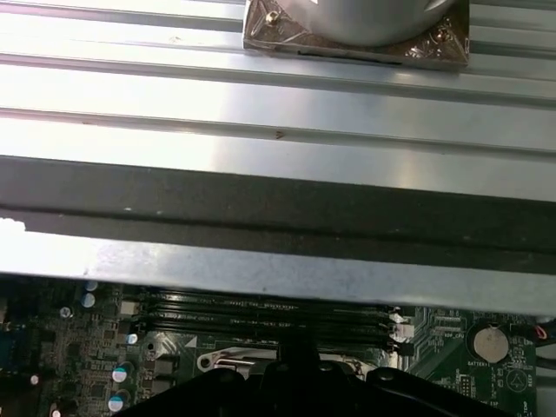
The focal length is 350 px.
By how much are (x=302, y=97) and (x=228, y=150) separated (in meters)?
0.064

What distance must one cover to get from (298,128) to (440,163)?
0.102 metres

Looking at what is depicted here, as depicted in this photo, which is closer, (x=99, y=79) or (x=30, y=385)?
(x=30, y=385)

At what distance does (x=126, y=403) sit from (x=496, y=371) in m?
0.210

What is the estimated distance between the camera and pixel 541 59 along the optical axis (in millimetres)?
251

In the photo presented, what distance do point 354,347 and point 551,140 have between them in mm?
203

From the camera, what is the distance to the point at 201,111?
0.238 meters

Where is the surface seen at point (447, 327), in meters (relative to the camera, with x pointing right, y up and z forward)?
(0.100, -0.067, 0.199)

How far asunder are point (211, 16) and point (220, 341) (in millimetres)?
222

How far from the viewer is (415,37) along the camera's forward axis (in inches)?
9.47

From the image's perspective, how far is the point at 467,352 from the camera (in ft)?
0.647

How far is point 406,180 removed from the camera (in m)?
0.234

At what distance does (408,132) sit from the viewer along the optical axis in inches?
9.47

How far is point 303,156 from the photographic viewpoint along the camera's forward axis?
0.236 meters

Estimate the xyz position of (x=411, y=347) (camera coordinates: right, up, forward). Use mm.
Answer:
(72, -72, 183)

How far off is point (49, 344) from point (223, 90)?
0.190 metres

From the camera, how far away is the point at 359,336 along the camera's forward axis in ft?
0.640

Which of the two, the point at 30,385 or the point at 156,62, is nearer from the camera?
the point at 30,385

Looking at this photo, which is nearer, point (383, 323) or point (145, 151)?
point (383, 323)

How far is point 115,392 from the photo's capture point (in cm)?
18.9

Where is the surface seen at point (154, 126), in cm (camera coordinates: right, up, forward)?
(-8.4, 6.0, 23.8)
